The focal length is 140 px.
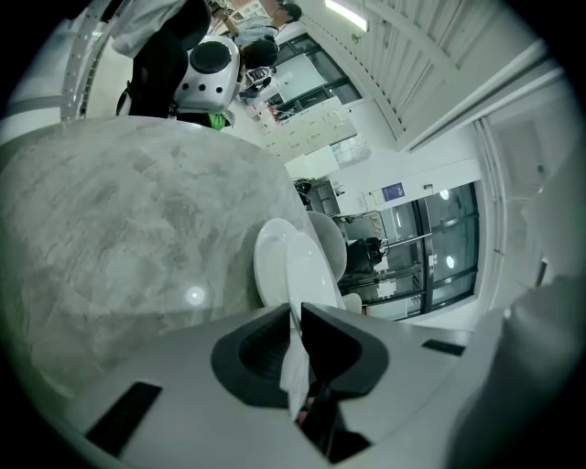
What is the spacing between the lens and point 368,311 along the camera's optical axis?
3.228m

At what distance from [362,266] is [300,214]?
184.0cm

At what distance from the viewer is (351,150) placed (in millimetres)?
2215

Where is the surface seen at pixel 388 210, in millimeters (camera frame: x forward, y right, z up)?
(2686, 2124, 590)

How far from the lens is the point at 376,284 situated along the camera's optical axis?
3.197m

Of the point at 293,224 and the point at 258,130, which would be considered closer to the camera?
the point at 293,224

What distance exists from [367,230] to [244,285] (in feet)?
10.245

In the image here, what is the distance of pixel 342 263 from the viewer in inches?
19.34

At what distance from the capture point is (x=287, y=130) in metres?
2.326

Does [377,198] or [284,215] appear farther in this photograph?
[377,198]

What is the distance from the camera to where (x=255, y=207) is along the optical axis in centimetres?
17.9

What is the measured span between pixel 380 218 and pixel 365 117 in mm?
2152

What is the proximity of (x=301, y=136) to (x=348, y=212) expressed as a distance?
1.774 meters

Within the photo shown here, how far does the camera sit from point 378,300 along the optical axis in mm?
3279

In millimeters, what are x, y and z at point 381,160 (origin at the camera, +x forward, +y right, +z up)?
(2299, 1779, 1535)

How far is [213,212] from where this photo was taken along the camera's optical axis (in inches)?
4.63

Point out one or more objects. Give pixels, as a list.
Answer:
- held plate (311, 275)

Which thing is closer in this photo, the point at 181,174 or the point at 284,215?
the point at 181,174
